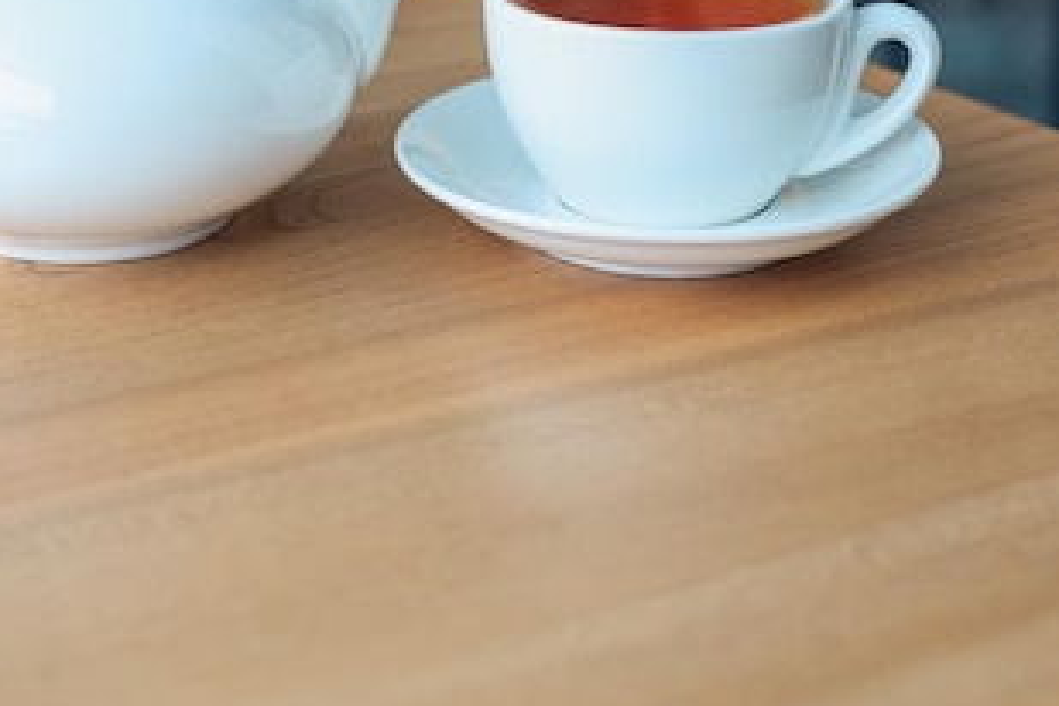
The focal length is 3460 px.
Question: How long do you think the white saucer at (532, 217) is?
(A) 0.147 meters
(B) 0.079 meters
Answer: A

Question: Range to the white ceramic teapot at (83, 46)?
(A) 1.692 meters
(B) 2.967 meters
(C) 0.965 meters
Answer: C

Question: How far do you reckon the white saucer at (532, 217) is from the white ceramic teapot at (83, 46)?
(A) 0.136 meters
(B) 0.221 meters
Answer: A

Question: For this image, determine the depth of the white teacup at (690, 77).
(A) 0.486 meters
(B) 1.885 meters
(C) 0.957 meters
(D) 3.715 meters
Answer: C

